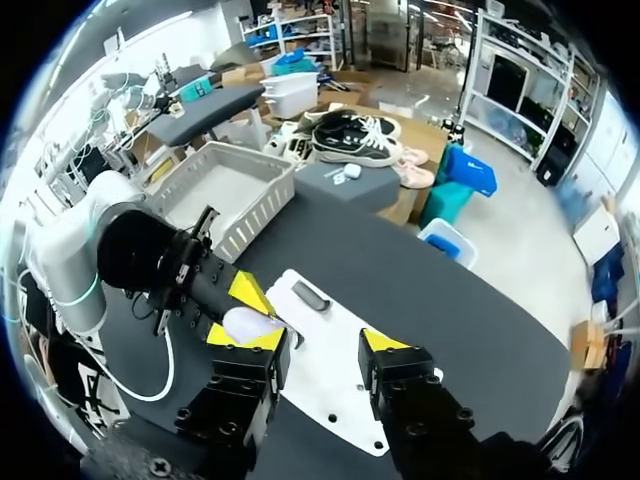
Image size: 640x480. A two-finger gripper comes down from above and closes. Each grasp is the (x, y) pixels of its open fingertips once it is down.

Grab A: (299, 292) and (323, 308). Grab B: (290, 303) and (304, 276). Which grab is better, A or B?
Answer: B

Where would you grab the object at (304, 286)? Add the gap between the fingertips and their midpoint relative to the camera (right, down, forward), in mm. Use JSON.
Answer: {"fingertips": [[303, 311], [321, 289]], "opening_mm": 42, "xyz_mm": [-17, 73, 304]}

